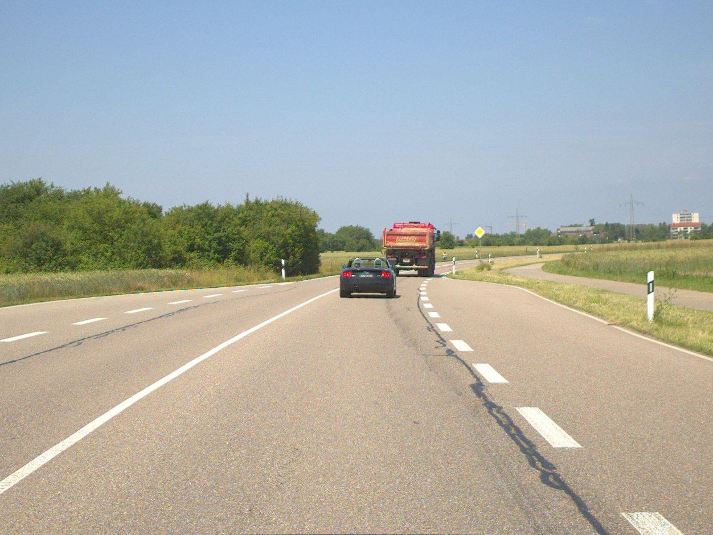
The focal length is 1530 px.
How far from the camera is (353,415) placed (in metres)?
14.3

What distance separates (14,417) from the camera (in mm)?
13810

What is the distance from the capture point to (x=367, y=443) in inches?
478

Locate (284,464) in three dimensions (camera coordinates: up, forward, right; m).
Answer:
(-1.40, 10.87, -0.51)

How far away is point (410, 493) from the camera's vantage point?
9.72 m

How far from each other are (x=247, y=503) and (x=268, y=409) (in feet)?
17.6

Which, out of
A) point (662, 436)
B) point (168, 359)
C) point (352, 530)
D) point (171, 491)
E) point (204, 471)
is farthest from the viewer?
point (168, 359)

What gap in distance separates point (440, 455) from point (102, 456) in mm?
2525

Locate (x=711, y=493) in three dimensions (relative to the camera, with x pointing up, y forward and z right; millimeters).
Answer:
(-1442, 9825, 2277)

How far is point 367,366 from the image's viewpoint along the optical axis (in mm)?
20291

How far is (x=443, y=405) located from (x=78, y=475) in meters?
5.71

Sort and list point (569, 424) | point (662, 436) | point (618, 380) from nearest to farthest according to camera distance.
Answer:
point (662, 436) → point (569, 424) → point (618, 380)

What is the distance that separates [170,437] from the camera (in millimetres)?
12400

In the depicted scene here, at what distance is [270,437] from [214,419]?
141 cm

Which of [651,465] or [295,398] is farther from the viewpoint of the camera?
[295,398]

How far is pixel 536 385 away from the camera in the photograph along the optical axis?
58.3 ft

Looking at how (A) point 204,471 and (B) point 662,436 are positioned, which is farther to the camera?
(B) point 662,436

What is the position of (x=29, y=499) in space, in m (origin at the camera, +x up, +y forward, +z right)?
(-1.40, 9.32, -2.00)

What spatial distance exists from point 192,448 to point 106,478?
64.6 inches

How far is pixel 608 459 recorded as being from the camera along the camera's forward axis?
37.5 ft

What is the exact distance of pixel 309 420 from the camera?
1378 cm

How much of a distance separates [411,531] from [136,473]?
108 inches
